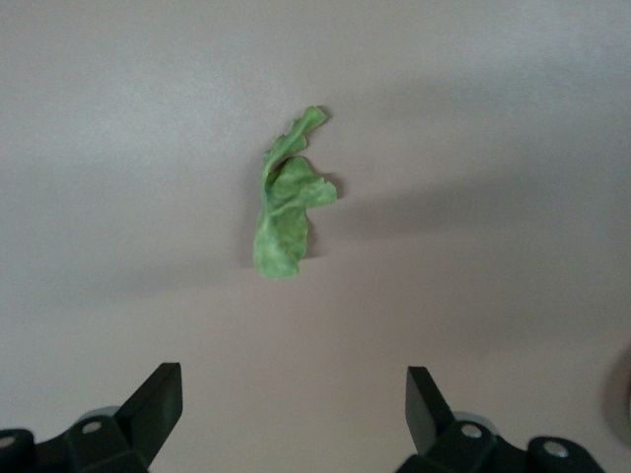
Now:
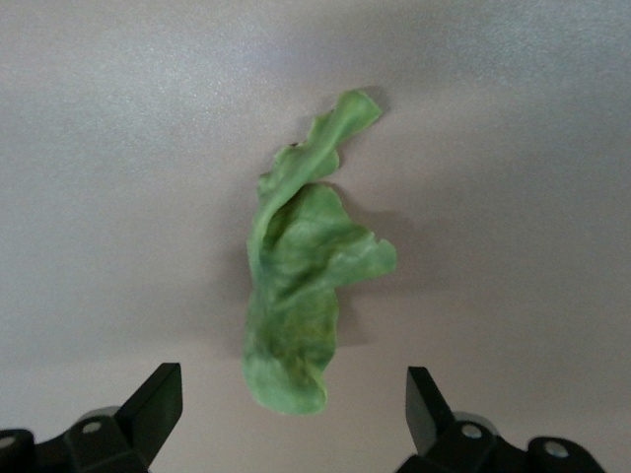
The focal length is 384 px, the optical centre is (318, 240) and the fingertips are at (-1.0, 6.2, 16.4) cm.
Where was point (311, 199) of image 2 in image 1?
[291, 163]
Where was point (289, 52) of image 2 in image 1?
[280, 88]
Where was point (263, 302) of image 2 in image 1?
[266, 210]
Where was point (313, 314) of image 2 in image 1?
[292, 222]
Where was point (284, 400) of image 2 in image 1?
[276, 269]
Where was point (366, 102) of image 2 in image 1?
[317, 111]
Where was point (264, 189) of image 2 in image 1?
[266, 157]
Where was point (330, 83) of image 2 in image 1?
[301, 103]
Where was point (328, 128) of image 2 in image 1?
[299, 125]
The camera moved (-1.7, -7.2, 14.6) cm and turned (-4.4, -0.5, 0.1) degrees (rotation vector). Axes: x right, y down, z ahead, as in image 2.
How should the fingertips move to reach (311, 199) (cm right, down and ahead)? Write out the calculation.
In image 1: (291, 163)
Lens distortion: small
Corrected for the turn = (291, 163) rotated by (4.4, 0.5, -0.1) degrees = (294, 132)
Shift in y = 132 − 199 = -67 px
Pixels from centre = 132 − 240 = -108 px
Depth = (focal length × move down − pixels from centre × move ahead) ÷ shift = (384 × (-7.2) − (-108) × 14.6) ÷ (-67) = (-2764.8 − (-1576.8)) ÷ (-67) = -1188 ÷ (-67) = 17.7 cm
Right of the camera = (x − centre x) × depth ÷ focal length = (311 − 318) × 17.7 ÷ 384 = -0.3 cm
Down from the camera = (y − centre y) × depth ÷ focal length = (199 − 240) × 17.7 ÷ 384 = -1.9 cm
From the fingertips = (right, down, depth) − fingertips = (-0.3, -1.9, 17.7) − (-1.0, 6.2, 16.4) = (0.7, -8.1, 1.3) cm
Would the fingertips close on that exact spot? no
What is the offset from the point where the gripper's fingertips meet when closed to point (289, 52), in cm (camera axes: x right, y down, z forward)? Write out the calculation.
In image 1: (280, 88)
Lens distortion: small
Corrected for the turn = (280, 88) rotated by (4.4, 0.5, -0.1) degrees = (282, 53)
Shift in x = 282 − 289 = -7 px, too small to triangulate
Estimated depth ≈ 15.5 cm
Right of the camera = (x − centre x) × depth ÷ focal length = (289 − 318) × 15.5 ÷ 384 = -1.2 cm
Down from the camera = (y − centre y) × depth ÷ focal length = (52 − 240) × 15.5 ÷ 384 = -7.6 cm
From the fingertips = (right, down, depth) − fingertips = (-1.2, -7.6, 15.5) − (-1.0, 6.2, 16.4) = (-0.2, -13.8, -0.9) cm
Would the fingertips close on that exact spot? no
